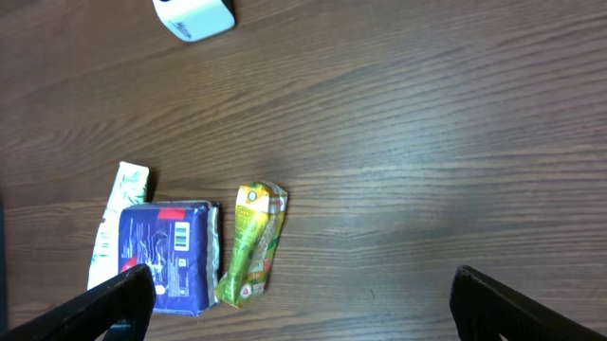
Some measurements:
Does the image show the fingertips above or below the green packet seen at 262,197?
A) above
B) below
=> B
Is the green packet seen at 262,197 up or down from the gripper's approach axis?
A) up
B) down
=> B
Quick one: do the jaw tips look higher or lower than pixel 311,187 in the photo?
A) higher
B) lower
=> B
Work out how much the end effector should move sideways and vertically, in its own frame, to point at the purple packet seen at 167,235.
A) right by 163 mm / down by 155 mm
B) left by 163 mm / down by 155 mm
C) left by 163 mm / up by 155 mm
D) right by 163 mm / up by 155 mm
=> B
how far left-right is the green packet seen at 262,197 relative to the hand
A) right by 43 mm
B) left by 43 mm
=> B
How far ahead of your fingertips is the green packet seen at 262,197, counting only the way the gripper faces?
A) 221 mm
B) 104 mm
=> A
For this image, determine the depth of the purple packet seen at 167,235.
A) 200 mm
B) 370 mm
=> B
